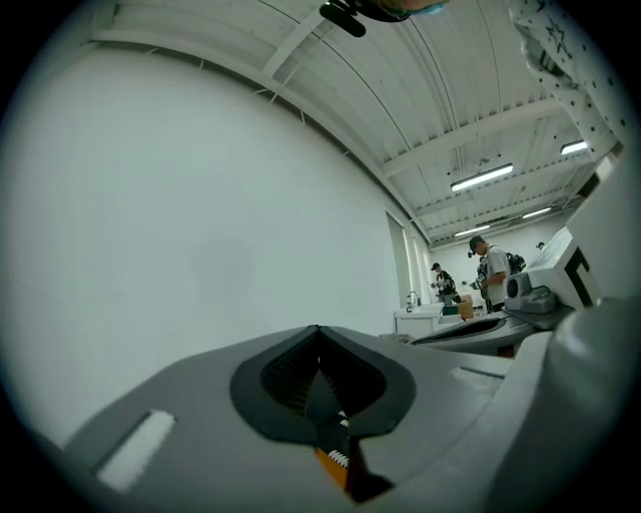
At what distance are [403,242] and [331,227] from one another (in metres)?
2.36

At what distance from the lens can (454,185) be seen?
1.84 metres

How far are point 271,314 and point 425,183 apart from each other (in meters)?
3.16

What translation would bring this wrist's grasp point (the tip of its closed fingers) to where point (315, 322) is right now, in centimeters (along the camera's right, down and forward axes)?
(-3.5, 33.6, 70.9)

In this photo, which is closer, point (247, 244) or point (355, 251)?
point (247, 244)

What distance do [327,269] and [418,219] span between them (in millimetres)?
3496

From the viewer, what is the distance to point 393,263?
6.129 ft

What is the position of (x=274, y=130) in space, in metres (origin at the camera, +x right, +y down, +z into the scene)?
(-0.354, -0.955, 0.951)

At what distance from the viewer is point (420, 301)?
6.882ft

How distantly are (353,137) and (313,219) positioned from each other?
1393 millimetres

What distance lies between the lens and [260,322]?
24.31 inches

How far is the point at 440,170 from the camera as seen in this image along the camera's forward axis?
196.9 centimetres

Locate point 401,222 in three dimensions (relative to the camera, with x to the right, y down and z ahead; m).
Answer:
(1.656, -0.644, 2.874)

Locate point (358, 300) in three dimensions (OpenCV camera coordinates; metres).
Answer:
(0.293, 0.363, 1.143)

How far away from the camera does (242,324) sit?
56.3 centimetres

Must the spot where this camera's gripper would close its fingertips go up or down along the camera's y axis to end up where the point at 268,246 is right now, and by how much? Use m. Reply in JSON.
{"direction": "up", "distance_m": 0.089}

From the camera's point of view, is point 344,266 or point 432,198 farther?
point 432,198

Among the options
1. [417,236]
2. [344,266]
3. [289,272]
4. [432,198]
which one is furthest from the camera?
[417,236]

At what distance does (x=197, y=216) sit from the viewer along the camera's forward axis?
524 millimetres

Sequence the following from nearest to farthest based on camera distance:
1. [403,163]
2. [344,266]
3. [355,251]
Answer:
[344,266]
[355,251]
[403,163]

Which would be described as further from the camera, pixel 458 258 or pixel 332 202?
pixel 458 258

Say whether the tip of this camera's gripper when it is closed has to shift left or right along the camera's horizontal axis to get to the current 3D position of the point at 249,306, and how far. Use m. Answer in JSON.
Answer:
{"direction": "left", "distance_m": 0.316}

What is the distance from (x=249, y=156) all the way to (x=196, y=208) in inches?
18.25

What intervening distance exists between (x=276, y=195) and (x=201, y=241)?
0.49 m

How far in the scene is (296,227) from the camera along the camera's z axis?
0.89m

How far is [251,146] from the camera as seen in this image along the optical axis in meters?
0.78

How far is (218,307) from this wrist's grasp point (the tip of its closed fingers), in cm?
59.8
